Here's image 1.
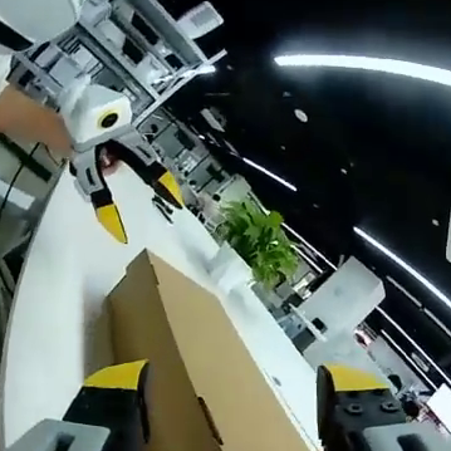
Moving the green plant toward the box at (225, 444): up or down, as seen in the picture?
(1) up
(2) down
2
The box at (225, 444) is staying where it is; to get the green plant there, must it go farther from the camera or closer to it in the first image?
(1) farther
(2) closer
2
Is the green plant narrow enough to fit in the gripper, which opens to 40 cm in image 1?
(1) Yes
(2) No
1
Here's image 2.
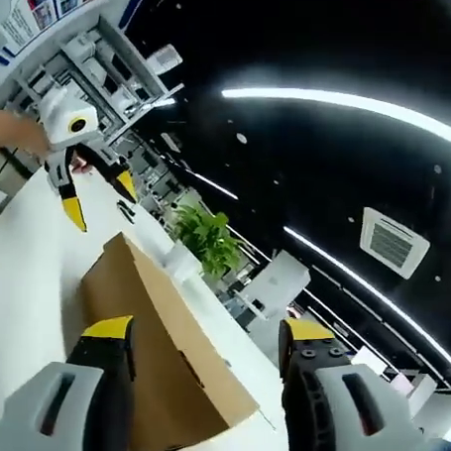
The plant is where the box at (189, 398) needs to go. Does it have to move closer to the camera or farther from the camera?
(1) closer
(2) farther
2
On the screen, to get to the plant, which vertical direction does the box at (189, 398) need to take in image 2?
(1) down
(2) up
2
